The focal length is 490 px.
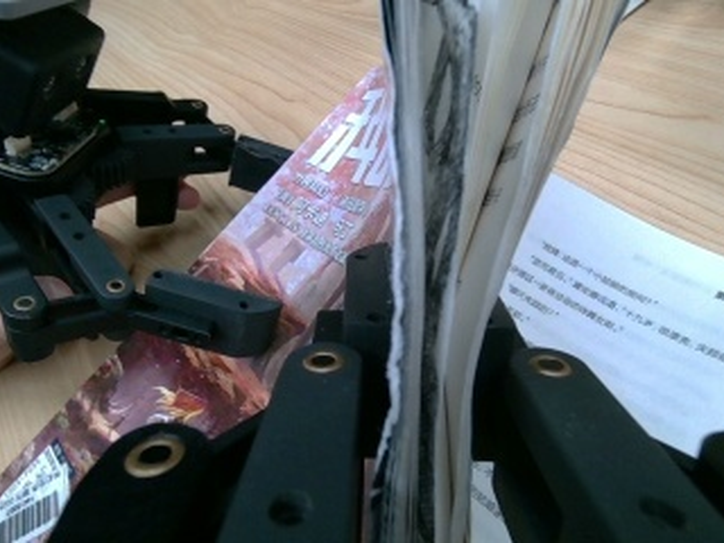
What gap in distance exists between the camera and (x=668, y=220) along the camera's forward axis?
0.587 ft

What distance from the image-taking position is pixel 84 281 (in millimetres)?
152

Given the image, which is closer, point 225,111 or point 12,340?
point 12,340

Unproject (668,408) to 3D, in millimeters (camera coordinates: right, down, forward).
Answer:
(93, 41, 146)

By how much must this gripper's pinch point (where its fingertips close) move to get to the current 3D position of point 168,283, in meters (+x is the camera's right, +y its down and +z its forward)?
(-0.070, -0.003, 0.040)

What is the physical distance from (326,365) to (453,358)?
0.76 inches

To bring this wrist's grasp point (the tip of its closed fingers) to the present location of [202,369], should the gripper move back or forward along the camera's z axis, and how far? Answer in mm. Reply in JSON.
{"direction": "forward", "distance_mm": 56}

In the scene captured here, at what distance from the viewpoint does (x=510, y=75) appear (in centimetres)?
6.8

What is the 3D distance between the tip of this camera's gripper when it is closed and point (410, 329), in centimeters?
4.3

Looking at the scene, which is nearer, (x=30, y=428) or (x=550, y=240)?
(x=550, y=240)

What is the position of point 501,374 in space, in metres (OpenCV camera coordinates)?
(0.023, 0.017, 0.079)

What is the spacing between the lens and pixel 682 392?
14.8 centimetres

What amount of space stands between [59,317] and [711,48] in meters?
0.281

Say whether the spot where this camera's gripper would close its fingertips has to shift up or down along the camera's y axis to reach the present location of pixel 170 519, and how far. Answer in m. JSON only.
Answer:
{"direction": "down", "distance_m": 0.019}

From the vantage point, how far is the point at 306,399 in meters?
0.066

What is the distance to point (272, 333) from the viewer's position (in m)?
0.160

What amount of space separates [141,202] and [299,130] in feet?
0.303

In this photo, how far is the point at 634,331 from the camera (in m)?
0.161

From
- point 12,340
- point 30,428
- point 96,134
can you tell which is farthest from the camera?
point 30,428

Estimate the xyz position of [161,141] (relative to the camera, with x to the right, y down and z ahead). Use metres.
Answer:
(-0.081, -0.053, 0.201)

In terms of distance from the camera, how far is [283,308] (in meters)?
0.167

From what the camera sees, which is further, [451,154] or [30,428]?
[30,428]

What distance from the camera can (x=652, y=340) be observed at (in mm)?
158

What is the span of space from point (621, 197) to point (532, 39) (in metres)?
0.144

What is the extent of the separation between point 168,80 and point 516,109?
1.082ft

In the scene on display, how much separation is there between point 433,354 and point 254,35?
331mm

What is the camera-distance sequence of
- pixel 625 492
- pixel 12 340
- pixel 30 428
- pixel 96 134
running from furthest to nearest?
pixel 30 428, pixel 96 134, pixel 12 340, pixel 625 492
